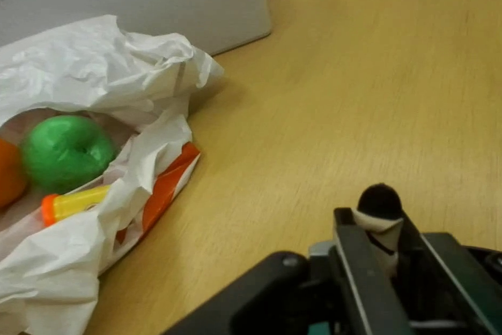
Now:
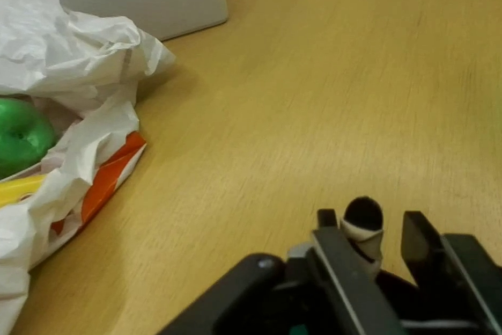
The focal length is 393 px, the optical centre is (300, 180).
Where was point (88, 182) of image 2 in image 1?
[148, 191]
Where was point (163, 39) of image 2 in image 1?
[211, 54]
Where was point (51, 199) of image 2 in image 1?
[118, 207]
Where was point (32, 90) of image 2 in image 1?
[95, 106]
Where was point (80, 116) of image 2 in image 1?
[137, 131]
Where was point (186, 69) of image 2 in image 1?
[234, 81]
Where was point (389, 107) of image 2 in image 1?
[443, 105]
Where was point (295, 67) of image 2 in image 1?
[341, 72]
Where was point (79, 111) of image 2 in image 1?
[136, 126]
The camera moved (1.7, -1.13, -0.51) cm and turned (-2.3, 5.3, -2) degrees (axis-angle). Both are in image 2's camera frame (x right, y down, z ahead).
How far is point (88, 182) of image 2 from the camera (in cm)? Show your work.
Match in image 1: (148, 191)
Lens distortion: small
Corrected for the turn = (148, 191) rotated by (2.3, -5.3, 2) degrees = (105, 169)
Parallax in x = 105 - 88 = 17 px
Pixels from centre = 105 - 300 = -195 px
Depth = (focal length × move right - pixels from centre × move ahead) / parallax = (393 × 1.7 - (-195) × (-0.51)) / 17 = (668.1 - 99.45) / 17 = 568.65 / 17 = 33.4 cm
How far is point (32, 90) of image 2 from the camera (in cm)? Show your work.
Match in image 1: (95, 106)
Lens distortion: small
Corrected for the turn = (95, 106) rotated by (2.3, -5.3, 2) degrees = (47, 77)
Parallax in x = 47 - 32 = 15 px
Pixels from centre = 47 - 300 = -253 px
Depth = (focal length × move right - pixels from centre × move ahead) / parallax = (393 × 1.7 - (-253) × (-0.51)) / 15 = (668.1 - 129.03) / 15 = 539.07 / 15 = 35.9 cm
